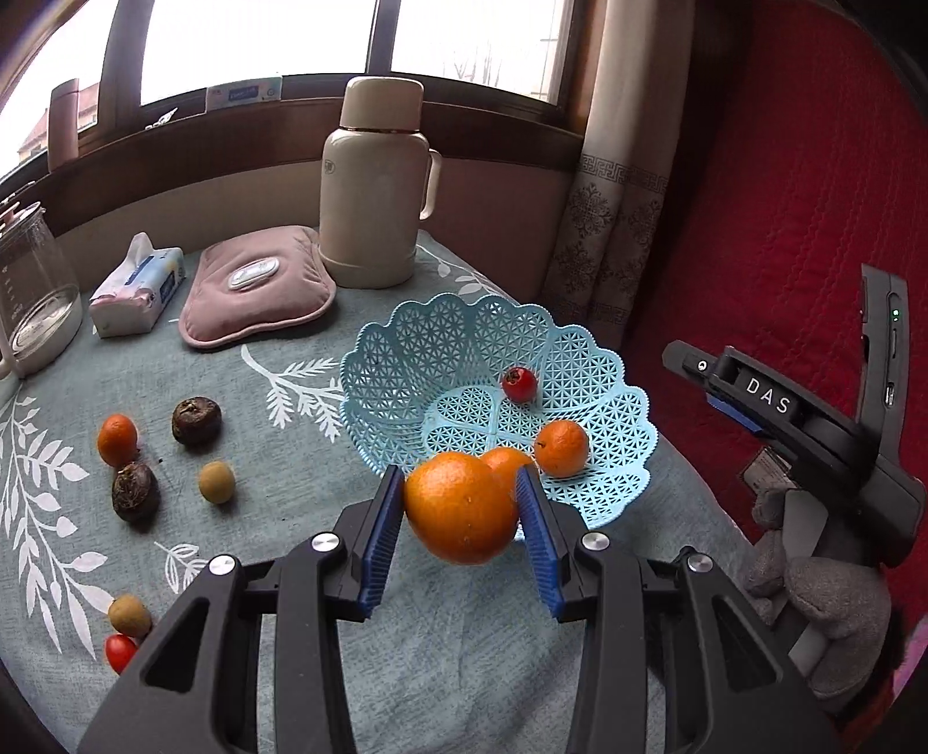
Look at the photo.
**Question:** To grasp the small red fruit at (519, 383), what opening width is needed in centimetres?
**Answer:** It measures about 3.0 centimetres.

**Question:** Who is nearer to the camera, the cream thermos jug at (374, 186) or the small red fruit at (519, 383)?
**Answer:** Pretty sure it's the small red fruit.

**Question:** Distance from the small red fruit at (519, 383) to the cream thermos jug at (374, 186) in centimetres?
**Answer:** The distance is about 25.2 centimetres.

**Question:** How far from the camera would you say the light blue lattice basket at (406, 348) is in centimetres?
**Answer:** It's about 28.0 centimetres away.

